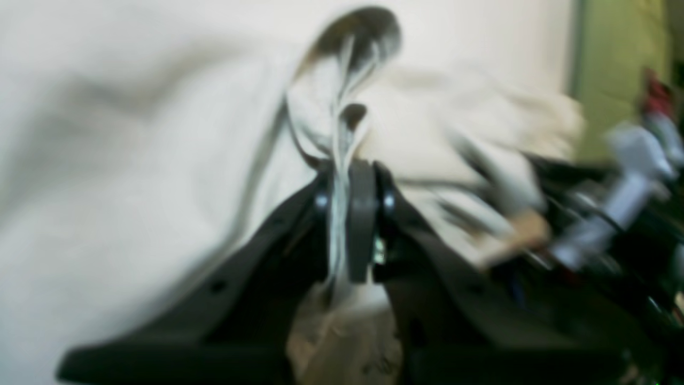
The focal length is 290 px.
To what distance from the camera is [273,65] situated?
6.30 inches

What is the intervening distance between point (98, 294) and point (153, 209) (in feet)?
0.14

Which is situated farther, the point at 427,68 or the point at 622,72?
the point at 622,72

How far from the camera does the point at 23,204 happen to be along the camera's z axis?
116 mm

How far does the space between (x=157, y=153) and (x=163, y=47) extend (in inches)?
1.95

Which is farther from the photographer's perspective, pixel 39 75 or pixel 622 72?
pixel 622 72

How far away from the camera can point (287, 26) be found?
162 millimetres

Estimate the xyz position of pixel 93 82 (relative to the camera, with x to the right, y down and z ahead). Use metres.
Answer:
(-0.108, -0.048, 0.122)

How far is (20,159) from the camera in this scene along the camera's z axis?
0.11m

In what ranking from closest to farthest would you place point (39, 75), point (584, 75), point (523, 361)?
point (523, 361), point (39, 75), point (584, 75)

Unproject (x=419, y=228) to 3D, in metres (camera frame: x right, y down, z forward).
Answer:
(0.021, 0.010, 0.086)

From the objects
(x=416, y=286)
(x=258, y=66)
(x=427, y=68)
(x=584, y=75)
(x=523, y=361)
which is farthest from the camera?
(x=584, y=75)

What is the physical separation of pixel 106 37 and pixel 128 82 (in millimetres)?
18

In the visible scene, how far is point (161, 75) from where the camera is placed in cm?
13.6

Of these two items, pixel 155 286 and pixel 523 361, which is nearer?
pixel 523 361

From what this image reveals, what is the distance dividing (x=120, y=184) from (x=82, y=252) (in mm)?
33

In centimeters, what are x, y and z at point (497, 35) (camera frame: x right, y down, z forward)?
(14.1, -15.1, 27.2)

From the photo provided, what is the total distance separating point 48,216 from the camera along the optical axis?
0.12 metres

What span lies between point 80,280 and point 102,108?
7.6 centimetres

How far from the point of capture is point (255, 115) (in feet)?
0.51

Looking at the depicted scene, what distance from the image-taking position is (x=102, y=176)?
132mm

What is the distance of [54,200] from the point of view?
122mm

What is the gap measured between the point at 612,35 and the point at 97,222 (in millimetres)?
609
